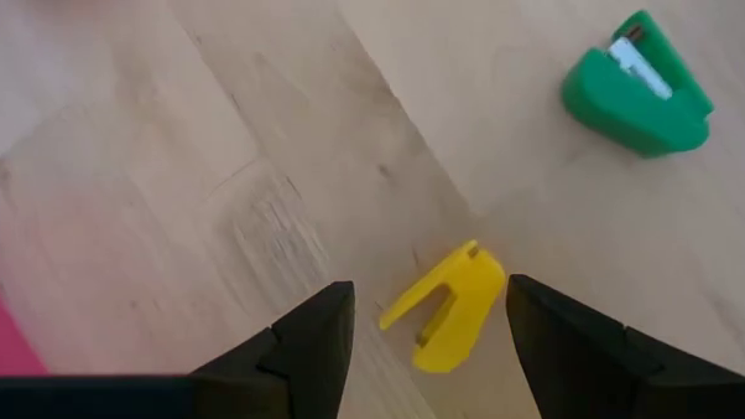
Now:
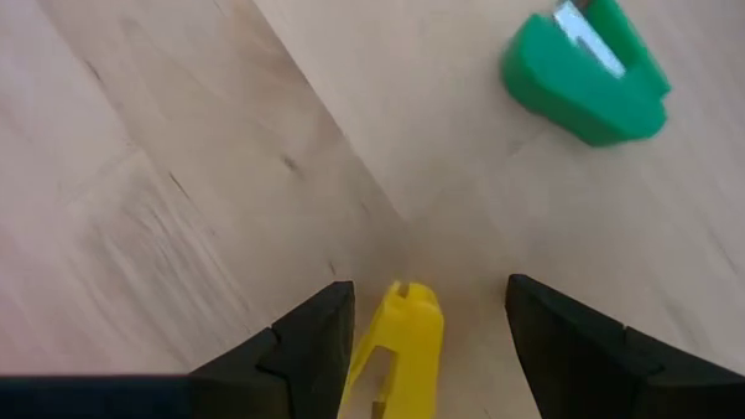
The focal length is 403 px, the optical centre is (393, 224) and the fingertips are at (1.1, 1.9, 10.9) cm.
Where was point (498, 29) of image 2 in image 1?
[559, 59]
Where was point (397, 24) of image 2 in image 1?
[474, 57]
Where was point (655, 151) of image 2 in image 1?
[700, 161]
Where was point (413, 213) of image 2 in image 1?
[483, 210]
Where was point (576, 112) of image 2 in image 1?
[628, 128]
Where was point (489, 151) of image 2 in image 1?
[550, 161]
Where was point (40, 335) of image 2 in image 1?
[182, 305]
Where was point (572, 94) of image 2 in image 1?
[625, 114]
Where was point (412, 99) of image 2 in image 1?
[485, 118]
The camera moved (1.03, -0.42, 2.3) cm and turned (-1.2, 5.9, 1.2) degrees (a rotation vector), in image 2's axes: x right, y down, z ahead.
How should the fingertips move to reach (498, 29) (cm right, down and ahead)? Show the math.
Match in image 1: (559, 59)
Lens distortion: small
Without the rotation = (559, 59) rotated by (1.2, -5.9, -1.2) degrees = (510, 52)
Disparity in y = 52 − 29 = 23 px
Pixels from centre = 52 − 224 = -172 px
Depth = (focal length × move down − pixels from centre × move ahead) / disparity = (403 × (-0.42) − (-172) × 2.3) / 23 = (-169.26 − (-395.6)) / 23 = 226.34 / 23 = 9.8 cm
Right of the camera = (x − centre x) × depth / focal length = (498 − 393) × 9.8 / 403 = 2.6 cm
Down from the camera = (y − centre y) × depth / focal length = (29 − 224) × 9.8 / 403 = -4.7 cm
Offset = (right, down, depth) − fingertips = (2.6, -4.7, 9.8) − (1.1, 1.9, 10.9) = (1.5, -6.6, -1.1) cm
Between the fingers? no
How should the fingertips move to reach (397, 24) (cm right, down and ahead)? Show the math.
Match in image 1: (474, 57)
Lens distortion: small
Without the rotation = (474, 57) rotated by (1.2, -5.9, -1.2) degrees = (429, 48)
Disparity in x = 429 − 397 = 32 px
Pixels from centre = 429 − 393 = 36 px
Depth = (focal length × move right − pixels from centre × move ahead) / disparity = (403 × 1.03 − 36 × 2.3) / 32 = (415.09 − 82.8) / 32 = 332.29 / 32 = 10.4 cm
Right of the camera = (x − centre x) × depth / focal length = (397 − 393) × 10.4 / 403 = 0.1 cm
Down from the camera = (y − centre y) × depth / focal length = (24 − 224) × 10.4 / 403 = -5.2 cm
Offset = (right, down, depth) − fingertips = (0.1, -5.2, 10.4) − (1.1, 1.9, 10.9) = (-1.0, -7.1, -0.5) cm
Between the fingers? no
